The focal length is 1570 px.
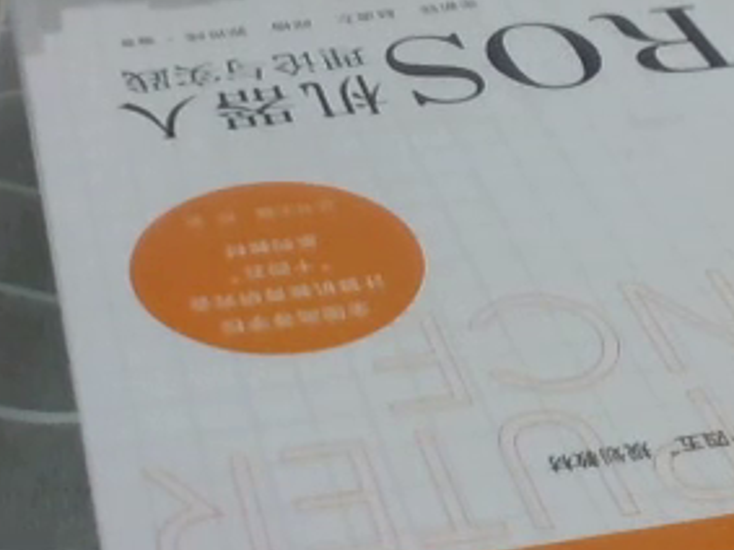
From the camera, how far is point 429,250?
0.909 feet

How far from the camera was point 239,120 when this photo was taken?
0.312 meters

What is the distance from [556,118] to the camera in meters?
0.313

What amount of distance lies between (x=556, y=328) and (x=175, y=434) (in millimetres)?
66

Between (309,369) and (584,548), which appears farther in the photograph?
(309,369)

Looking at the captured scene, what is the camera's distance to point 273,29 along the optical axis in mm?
341

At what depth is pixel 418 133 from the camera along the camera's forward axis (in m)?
0.308

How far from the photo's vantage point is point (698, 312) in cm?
26.4

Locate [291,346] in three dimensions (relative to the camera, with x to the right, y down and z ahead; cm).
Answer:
(-1.2, 1.2, 25.5)

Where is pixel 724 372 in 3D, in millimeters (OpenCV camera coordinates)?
(57, 16, 253)

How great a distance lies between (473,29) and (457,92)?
2.7 cm

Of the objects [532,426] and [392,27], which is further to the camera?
[392,27]

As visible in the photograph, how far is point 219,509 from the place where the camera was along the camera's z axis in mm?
225

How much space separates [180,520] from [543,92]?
13.6cm

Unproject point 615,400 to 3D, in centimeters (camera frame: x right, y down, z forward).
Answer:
(3.9, 2.0, 24.6)

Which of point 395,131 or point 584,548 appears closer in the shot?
point 584,548

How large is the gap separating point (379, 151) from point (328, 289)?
4.4 centimetres

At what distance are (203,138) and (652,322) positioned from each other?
97 millimetres

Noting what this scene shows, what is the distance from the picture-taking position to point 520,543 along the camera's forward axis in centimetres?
22.2

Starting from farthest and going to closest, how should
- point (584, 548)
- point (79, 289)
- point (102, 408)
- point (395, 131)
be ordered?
point (395, 131) → point (79, 289) → point (102, 408) → point (584, 548)

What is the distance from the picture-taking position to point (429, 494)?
229mm

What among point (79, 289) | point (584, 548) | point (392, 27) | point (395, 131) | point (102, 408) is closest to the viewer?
point (584, 548)

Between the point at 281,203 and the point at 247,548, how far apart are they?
86 mm
